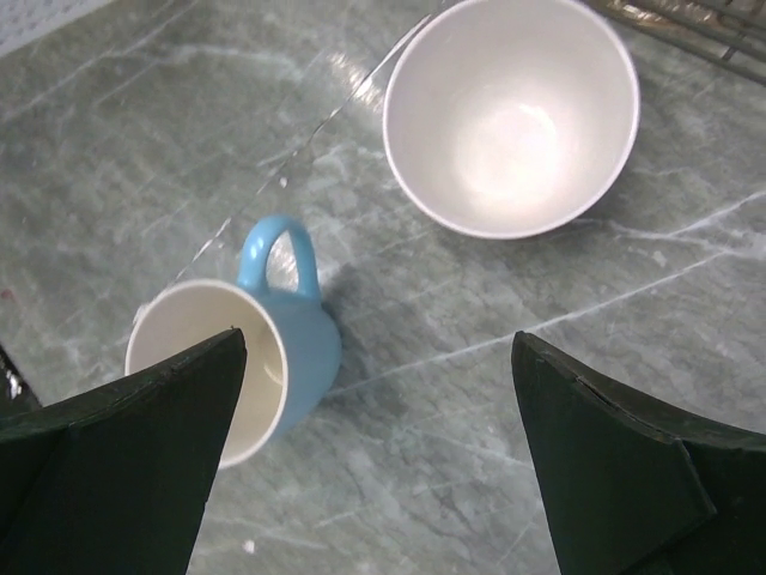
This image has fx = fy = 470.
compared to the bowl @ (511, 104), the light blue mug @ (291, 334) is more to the left in this shot.
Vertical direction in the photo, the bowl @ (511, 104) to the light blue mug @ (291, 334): down.
